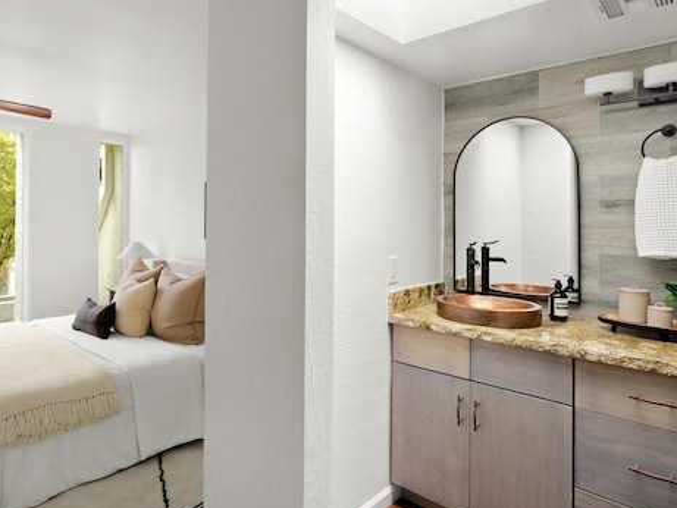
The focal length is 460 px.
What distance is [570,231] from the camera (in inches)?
96.0

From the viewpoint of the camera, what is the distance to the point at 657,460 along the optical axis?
1.72 meters

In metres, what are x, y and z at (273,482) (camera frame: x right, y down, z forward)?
(-0.21, 0.73, 1.51)

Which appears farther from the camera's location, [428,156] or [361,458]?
[428,156]

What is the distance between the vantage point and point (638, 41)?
7.03 feet

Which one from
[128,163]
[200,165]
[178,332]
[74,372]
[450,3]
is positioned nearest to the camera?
[450,3]

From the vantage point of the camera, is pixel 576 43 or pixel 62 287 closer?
pixel 576 43

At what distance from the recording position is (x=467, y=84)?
269 centimetres

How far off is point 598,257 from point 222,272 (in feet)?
6.07

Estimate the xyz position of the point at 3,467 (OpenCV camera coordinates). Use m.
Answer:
(-1.58, 1.00, 2.11)

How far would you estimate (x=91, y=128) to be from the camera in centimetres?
497

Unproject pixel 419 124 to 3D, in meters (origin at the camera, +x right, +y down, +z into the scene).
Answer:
(0.45, -0.73, 2.58)

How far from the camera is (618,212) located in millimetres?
2313

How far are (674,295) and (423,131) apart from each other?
138 cm

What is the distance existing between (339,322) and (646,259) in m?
1.46

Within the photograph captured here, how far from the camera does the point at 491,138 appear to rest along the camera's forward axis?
2.66m

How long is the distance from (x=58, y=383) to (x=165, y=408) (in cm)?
65

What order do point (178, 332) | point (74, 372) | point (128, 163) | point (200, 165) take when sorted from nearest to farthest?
point (74, 372), point (178, 332), point (200, 165), point (128, 163)

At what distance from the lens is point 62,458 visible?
2339 millimetres

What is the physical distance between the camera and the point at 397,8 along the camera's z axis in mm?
2078

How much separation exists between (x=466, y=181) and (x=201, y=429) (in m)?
2.26

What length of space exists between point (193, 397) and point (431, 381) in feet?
5.15

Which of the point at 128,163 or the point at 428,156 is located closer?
the point at 428,156
